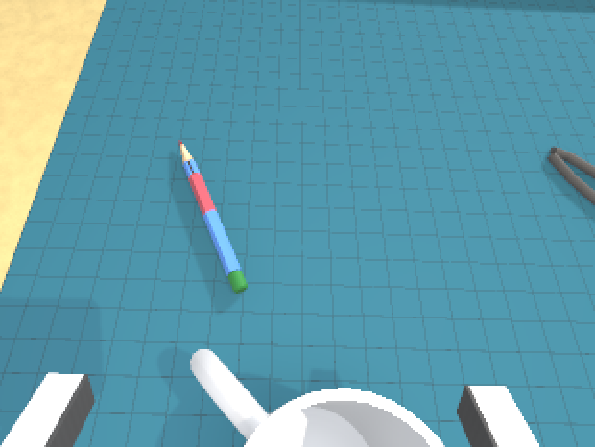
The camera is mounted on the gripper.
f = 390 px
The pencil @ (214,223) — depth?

The camera sees the pencil @ (214,223) at a depth of 240 millimetres.

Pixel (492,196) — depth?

The camera sees pixel (492,196) at a depth of 274 millimetres.

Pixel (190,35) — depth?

The camera sees pixel (190,35) at a depth of 321 millimetres.

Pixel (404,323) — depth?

The camera sees pixel (404,323) at a depth of 232 millimetres.

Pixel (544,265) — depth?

The camera sees pixel (544,265) at a depth of 255 millimetres.

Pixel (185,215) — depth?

The camera sees pixel (185,215) at a depth of 250 millimetres.

